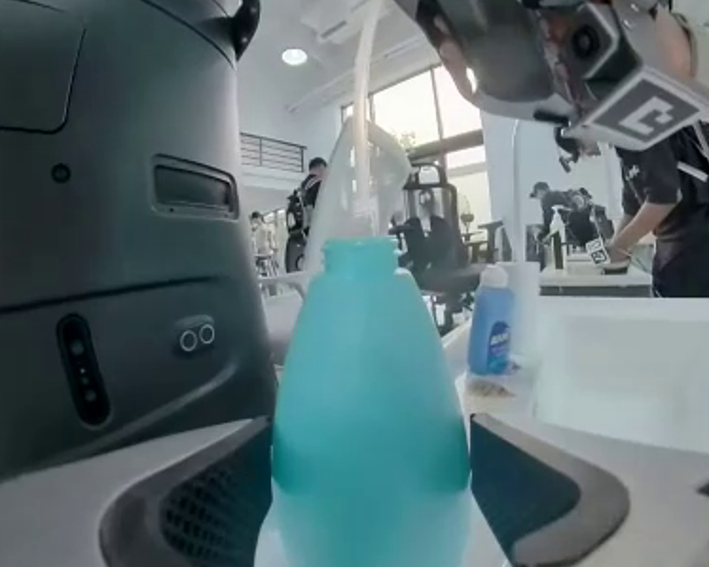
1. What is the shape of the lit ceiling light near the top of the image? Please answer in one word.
Round
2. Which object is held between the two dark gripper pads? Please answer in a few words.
An open teal bottle
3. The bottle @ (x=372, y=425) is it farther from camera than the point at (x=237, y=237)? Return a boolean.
False
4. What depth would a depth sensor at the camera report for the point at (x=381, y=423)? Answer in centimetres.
7.2 cm.
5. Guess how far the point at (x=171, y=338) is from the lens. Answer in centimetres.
24.9 cm.
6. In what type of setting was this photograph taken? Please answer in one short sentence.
It was taken in a bright indoor workspace with people and robotic equipment.
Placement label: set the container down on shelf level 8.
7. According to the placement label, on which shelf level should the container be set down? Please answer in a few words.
Shelf level 8
